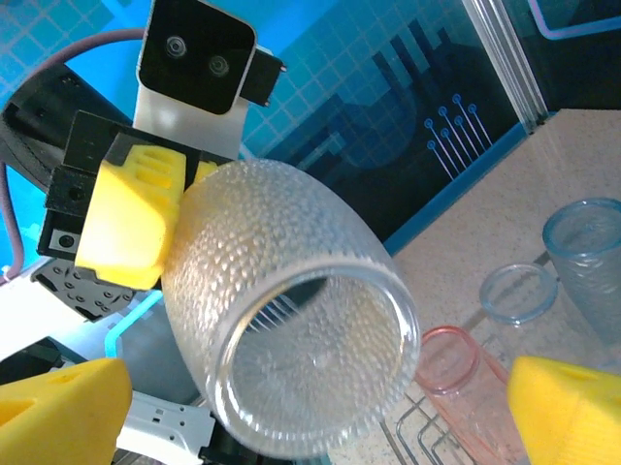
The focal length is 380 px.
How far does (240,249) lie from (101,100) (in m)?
0.200

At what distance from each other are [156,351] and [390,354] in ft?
2.443

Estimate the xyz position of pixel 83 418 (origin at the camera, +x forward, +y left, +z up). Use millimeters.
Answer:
(77, 47, -37)

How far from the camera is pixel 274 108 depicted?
66.1 cm

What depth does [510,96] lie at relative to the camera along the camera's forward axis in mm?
765

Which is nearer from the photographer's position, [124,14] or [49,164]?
[49,164]

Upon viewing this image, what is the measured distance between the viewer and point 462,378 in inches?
11.46

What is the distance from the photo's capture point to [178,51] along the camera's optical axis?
15.8 cm

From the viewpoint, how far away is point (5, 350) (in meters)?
0.323

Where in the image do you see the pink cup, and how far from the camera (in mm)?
(466, 379), 290 mm

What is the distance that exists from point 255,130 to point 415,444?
20.98 inches

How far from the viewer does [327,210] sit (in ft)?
0.335

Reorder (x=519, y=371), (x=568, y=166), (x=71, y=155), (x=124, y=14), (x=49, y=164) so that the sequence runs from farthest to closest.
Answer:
1. (x=568, y=166)
2. (x=124, y=14)
3. (x=49, y=164)
4. (x=71, y=155)
5. (x=519, y=371)

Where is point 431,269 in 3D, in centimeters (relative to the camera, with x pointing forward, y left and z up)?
(64.0, -20.1, -5.6)

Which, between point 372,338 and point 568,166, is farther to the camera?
point 568,166

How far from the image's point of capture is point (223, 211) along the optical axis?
10.2 centimetres

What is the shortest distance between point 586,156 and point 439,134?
0.839 ft

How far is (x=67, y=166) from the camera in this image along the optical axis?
0.514 feet
